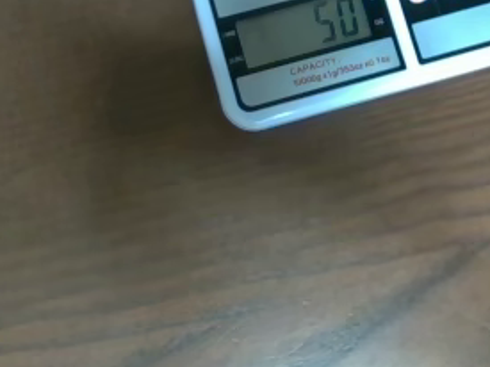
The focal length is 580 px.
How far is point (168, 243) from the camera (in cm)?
22.5
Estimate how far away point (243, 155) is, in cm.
23.2
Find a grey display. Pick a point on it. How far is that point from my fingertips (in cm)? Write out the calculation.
Where the fingertips would meet: at (244, 313), depth ≈ 9.5 cm
Grey display: at (323, 24), depth ≈ 22.7 cm
Ahead = object depth - fingertip depth = 22.7 - 9.5 = 13.2 cm
Right of the fingertips ≈ 3.0 cm
Down from the fingertips ≈ -6.7 cm
Distance = sqrt(ahead^2 + right^2 + down^2) = sqrt(13.2^2 + 3.0^2 + (-6.7)^2) = 15.1 cm
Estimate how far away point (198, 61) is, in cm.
24.1
